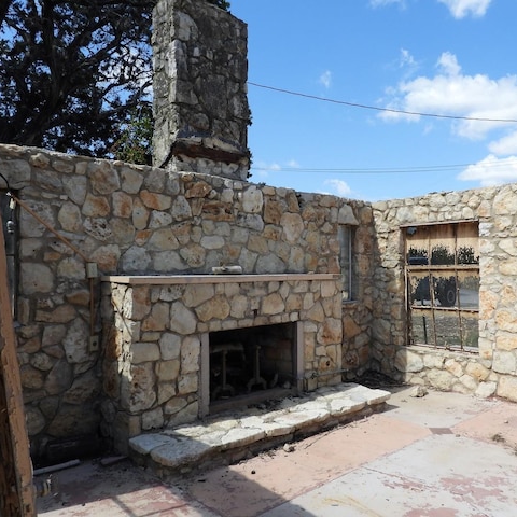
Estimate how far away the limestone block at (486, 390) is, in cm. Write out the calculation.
Edges: (475, 390), (495, 390)
Physical size ≈ 26.8 cm
Apparent size = 495 - 475 = 20 px
Focal length ≈ 450 px
Depth = focal length * physical size / apparent size = 450 * 26.8 / 20 = 603.0 cm
